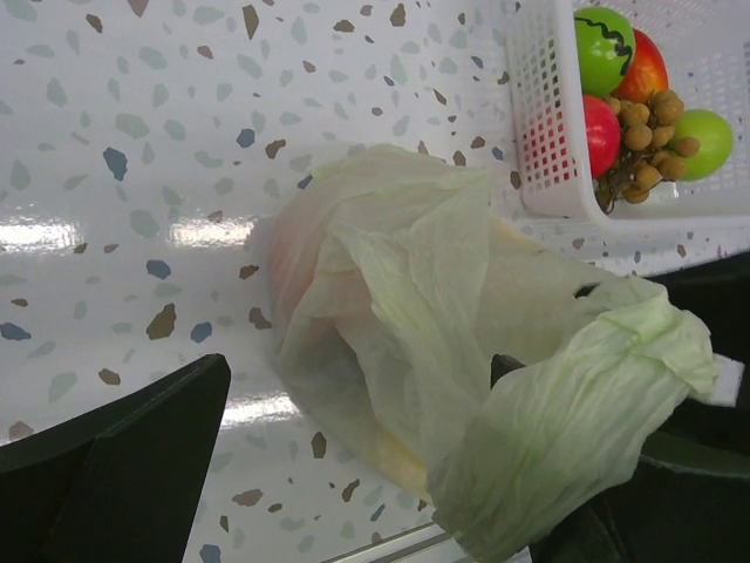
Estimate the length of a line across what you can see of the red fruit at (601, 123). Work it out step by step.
True span ~ 6.3 cm
Edge pixels: (599, 98), (607, 169)
Apparent span = sqrt((607 - 599)**2 + (169 - 98)**2) = 71 px
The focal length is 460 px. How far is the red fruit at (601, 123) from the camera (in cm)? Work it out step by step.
Depth = focal length * true span / apparent span = 460 * 6.3 / 71 = 40.8 cm
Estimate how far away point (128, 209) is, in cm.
29.8
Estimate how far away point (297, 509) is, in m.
0.342
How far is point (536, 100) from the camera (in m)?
0.420
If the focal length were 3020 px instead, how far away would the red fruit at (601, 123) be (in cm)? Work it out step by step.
Depth = focal length * true span / apparent span = 3020 * 6.3 / 71 = 268.0 cm
